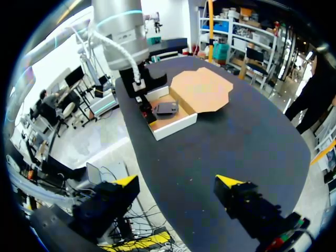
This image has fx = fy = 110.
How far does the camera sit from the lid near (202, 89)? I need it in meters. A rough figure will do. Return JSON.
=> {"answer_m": 0.37}
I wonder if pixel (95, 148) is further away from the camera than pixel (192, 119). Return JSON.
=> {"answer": true}
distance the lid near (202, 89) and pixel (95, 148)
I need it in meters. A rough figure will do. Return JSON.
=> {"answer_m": 1.51}
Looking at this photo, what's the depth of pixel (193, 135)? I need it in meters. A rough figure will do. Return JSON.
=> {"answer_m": 0.33}
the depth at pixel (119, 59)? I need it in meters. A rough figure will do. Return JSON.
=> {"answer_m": 0.15}
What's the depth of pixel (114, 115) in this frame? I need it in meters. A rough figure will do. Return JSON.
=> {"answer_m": 1.55}
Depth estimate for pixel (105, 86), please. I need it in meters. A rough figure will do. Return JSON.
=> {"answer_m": 1.54}
